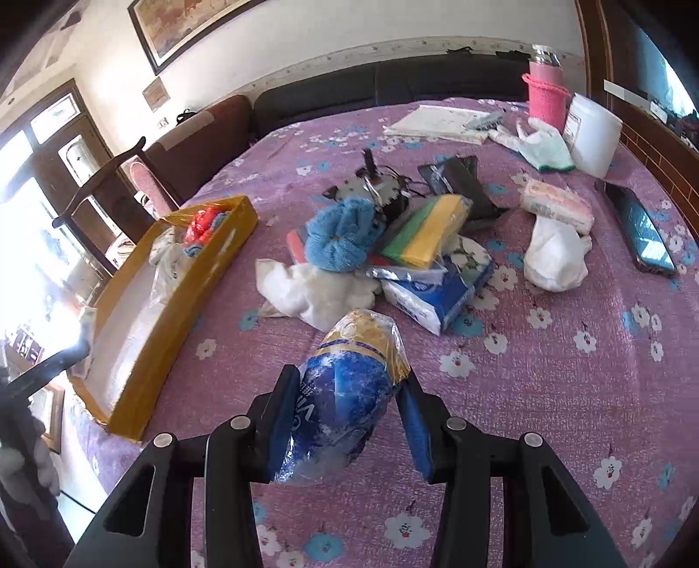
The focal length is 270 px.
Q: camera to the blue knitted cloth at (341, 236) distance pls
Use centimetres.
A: It's about 17.4 cm away.
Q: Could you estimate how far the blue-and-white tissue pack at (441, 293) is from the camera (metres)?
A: I'd estimate 0.166 m.
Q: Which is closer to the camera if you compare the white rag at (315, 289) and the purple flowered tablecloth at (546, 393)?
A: The purple flowered tablecloth is nearer the lens.
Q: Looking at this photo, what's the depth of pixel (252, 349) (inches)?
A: 8.2 in.
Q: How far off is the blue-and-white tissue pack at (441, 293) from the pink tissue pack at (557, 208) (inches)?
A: Straight line: 6.3 in.
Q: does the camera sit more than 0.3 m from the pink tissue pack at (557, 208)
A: No.
